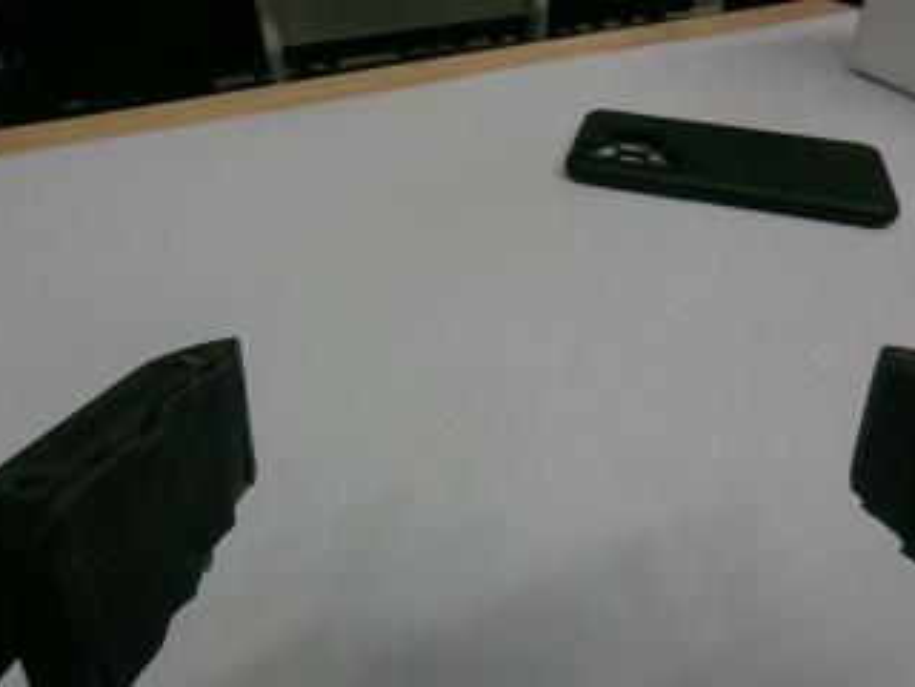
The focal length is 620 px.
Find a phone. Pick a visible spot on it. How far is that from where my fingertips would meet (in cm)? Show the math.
Where the fingertips would meet: pixel (547, 385), depth ≈ 11.4 cm
Phone: pixel (727, 164), depth ≈ 32.2 cm
Forward = object depth - fingertip depth = 32.2 - 11.4 = 20.8 cm
Right of the fingertips ≈ 11.1 cm
Down from the fingertips ≈ -10.1 cm
Distance = √(forward² + right² + down²) = √(20.8² + 11.1² + (-10.1)²) = 25.6 cm
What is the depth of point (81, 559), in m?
0.057
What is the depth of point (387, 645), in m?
0.156
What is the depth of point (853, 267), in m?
0.275
